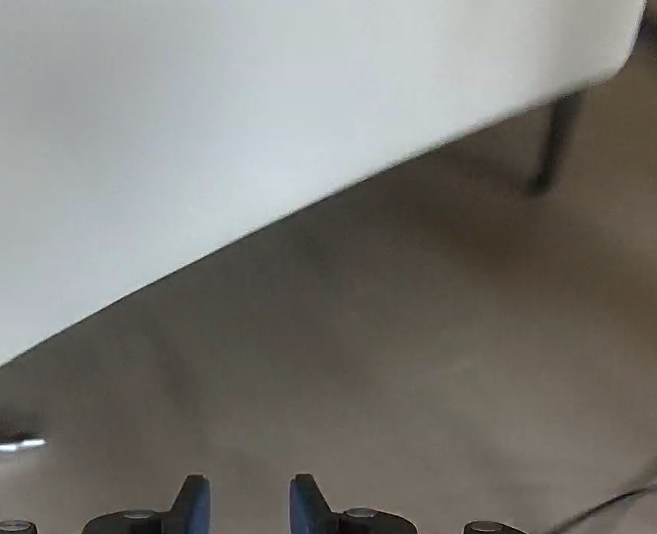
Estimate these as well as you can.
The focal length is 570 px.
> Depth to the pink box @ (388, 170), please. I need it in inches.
I can't find the pink box in this picture.
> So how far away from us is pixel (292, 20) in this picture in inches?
Its depth is about 7.2 inches.
